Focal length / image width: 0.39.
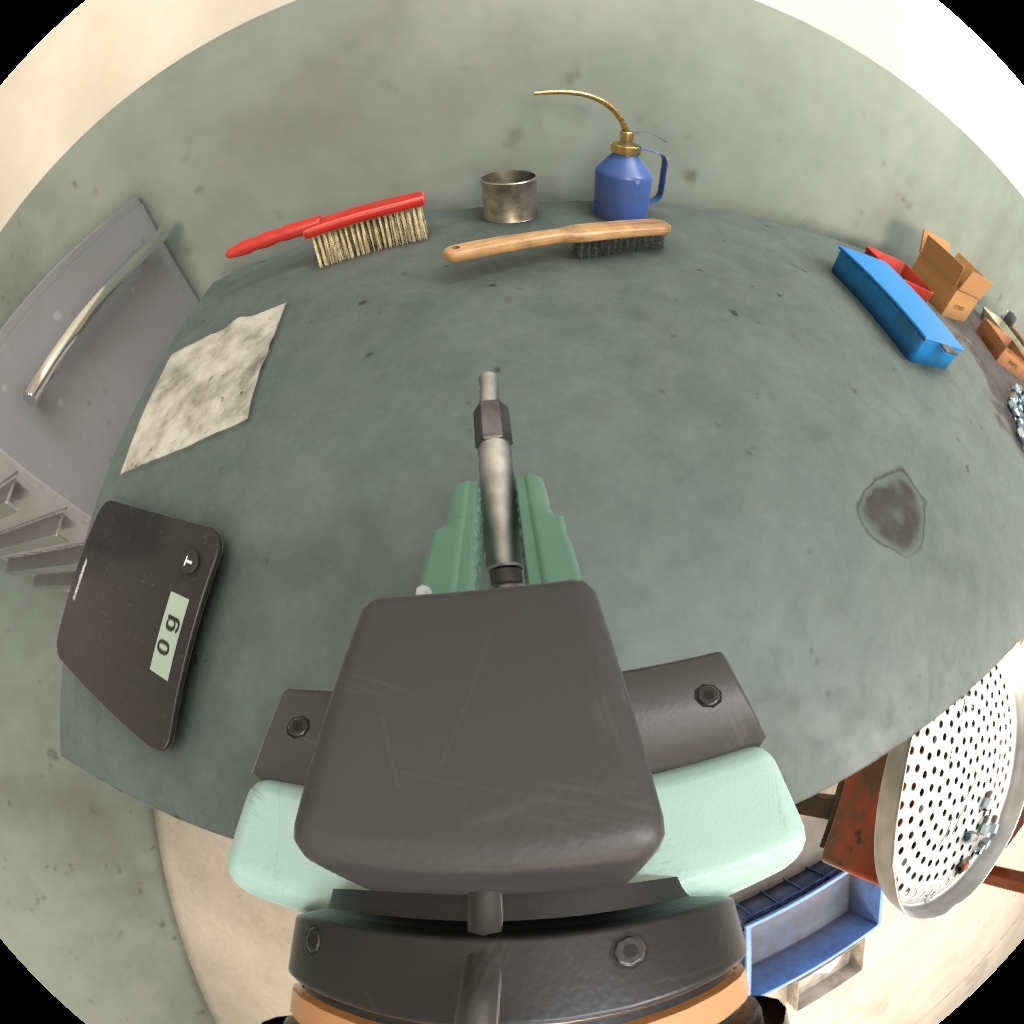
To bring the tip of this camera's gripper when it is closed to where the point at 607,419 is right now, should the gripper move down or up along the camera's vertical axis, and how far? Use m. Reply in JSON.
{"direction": "up", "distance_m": 0.058}

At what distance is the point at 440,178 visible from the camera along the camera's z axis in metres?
0.447

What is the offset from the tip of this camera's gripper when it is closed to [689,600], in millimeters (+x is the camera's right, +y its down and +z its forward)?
(107, 57, 42)

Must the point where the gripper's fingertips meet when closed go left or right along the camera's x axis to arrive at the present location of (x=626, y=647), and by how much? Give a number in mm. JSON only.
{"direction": "right", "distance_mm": 67}

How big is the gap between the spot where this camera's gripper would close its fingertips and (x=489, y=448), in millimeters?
21

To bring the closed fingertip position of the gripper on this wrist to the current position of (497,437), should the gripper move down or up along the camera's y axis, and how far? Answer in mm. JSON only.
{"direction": "up", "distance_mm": 26}

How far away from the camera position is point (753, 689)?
18.3 centimetres

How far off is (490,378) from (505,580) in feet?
0.338

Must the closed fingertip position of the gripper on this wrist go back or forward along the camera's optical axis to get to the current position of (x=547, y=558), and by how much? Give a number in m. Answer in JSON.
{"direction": "back", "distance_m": 0.059}

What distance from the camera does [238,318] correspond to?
37.6 cm

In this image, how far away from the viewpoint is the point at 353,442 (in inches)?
10.86

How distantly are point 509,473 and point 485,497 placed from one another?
1.5 cm

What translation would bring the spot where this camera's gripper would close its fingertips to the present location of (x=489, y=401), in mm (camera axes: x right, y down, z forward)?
(-5, -45, 13)

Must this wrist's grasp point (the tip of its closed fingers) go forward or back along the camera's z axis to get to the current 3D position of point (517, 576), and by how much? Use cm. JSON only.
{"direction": "back", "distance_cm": 2.2}

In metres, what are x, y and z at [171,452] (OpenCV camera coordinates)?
(-0.334, -0.058, 0.292)

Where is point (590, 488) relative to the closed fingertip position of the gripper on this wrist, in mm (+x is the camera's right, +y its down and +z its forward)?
(54, -8, 78)

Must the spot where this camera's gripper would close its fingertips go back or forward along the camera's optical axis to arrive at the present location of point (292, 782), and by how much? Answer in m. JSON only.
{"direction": "back", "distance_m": 0.123}

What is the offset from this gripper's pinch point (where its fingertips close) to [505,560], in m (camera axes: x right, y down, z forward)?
(0.003, 0.024, -0.022)

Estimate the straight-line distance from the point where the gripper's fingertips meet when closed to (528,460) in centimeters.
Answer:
9.6
